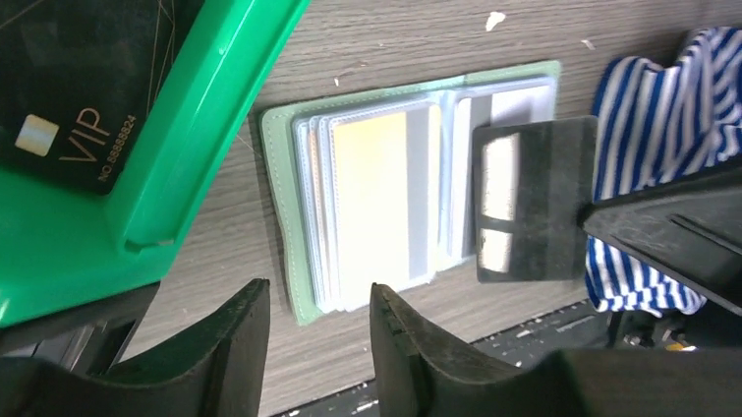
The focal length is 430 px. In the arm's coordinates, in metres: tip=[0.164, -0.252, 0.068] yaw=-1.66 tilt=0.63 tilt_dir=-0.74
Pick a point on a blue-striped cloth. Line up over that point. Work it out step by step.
Blue-striped cloth: pixel (667, 110)
Going straight down, the gripper lands at: (273, 238)
Gap right in the image ~ 0.206 m
Gap up in the image ~ 0.054 m
Image right, in the arm's axes = (cos(yaw), sin(yaw)) = (cos(-1.66), sin(-1.66)) = (-0.089, -0.996)
Image up, in the arm's axes = (-sin(yaw), cos(yaw)) = (0.996, -0.089)
Move = gap right * image right + gap up * image up = 0.206 * (-0.089, -0.996) + 0.054 * (0.996, -0.089) = (0.035, -0.210) m
Goal = tip + move = (0.164, -0.252) + (0.035, -0.210) = (0.199, -0.462) m
Length of the move = sqrt(0.035**2 + (-0.210)**2) = 0.213 m
Lined up already (within 0.02 m)? 0.213 >= 0.02, so no
